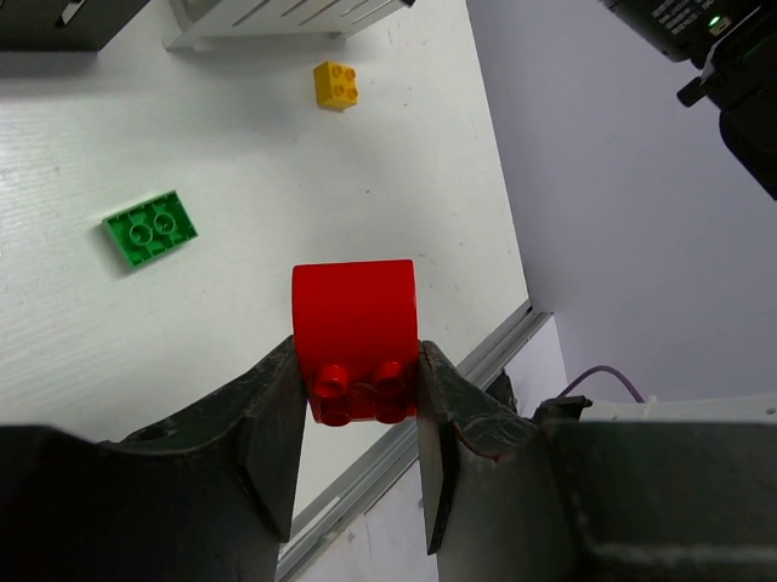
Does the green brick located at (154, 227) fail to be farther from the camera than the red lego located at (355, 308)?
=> no
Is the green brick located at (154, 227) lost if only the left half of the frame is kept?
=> no
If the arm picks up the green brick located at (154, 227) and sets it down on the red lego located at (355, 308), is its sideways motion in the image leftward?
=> no
